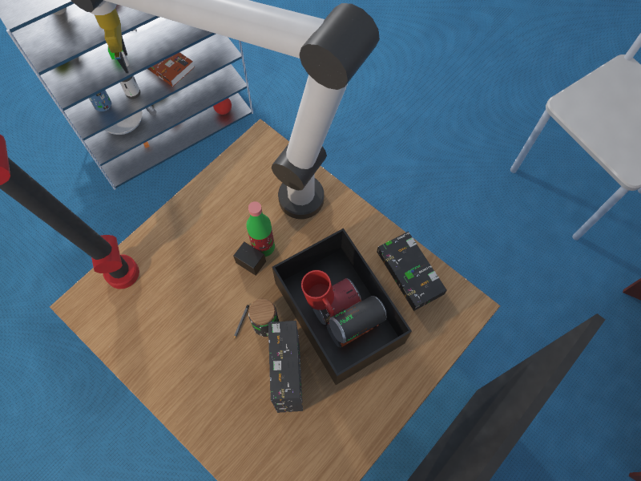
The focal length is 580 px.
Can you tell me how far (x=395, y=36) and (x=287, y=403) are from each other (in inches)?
82.11

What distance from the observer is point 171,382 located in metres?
1.399

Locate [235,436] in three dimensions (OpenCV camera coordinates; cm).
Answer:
(-19.8, 45.5, 135.1)

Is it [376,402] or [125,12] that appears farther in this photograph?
[125,12]

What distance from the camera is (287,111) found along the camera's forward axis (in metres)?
2.620

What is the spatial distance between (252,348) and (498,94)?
182.5cm

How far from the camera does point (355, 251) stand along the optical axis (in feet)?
4.644

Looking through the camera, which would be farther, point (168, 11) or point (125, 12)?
point (125, 12)

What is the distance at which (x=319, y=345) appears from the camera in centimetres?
131.4

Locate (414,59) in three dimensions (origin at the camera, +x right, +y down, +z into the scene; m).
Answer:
(0.443, -0.850, 2.738)

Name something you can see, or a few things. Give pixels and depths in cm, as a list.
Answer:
- mug (318, 288): 140.2 cm
- box (284, 366): 120.2 cm

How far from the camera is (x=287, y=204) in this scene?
61.06 inches

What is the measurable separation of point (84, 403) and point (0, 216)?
0.888 m

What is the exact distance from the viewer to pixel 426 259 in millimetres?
1489

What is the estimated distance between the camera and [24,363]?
2171 mm

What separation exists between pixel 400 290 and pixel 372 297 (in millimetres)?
158

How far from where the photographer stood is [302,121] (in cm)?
117.3

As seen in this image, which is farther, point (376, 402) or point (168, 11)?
point (376, 402)
